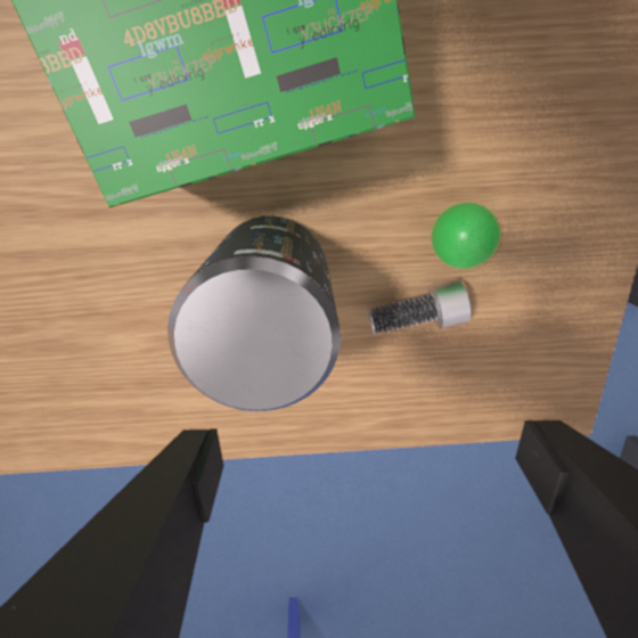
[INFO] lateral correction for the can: Left.
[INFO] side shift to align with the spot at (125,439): Left 166 millimeters.
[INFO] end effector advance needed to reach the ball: 151 millimeters.
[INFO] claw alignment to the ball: Right 71 millimeters, up 9 millimeters.
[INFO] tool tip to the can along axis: 75 millimeters.
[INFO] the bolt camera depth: 259 millimeters.
